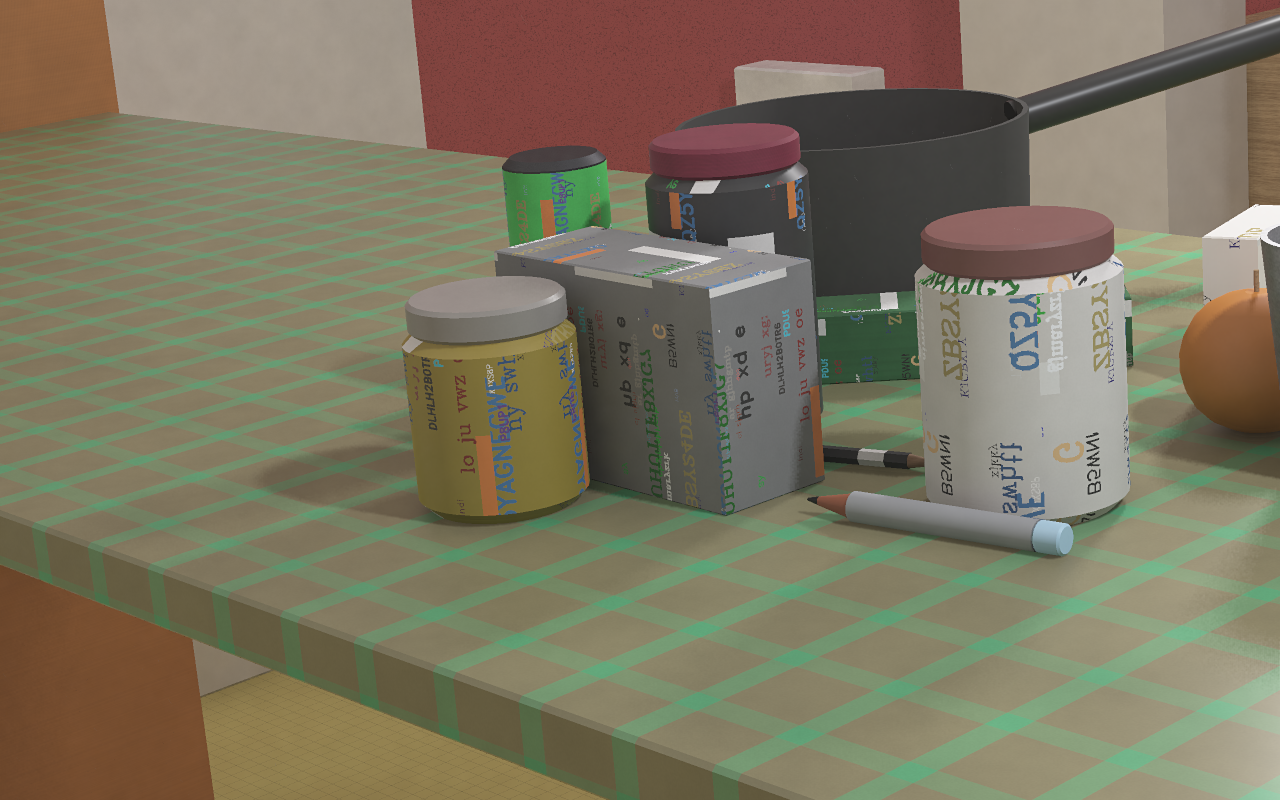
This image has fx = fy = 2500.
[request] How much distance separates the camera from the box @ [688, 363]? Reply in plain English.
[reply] From the lens, the box @ [688, 363] is about 1.11 m away.
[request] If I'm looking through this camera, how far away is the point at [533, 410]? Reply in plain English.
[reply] The distance between the lens and the point at [533, 410] is 1.11 m.
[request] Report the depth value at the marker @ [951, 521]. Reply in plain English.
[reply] Seen from the camera, the marker @ [951, 521] lies at a depth of 1.05 m.
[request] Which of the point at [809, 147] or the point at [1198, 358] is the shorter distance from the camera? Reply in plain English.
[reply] Checking the point at [809, 147] against the point at [1198, 358], the one with less depth is the point at [1198, 358].
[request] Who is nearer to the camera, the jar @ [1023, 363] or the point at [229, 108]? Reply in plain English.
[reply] Looking at the jar @ [1023, 363] and the point at [229, 108], the camera sits closer to the jar @ [1023, 363].
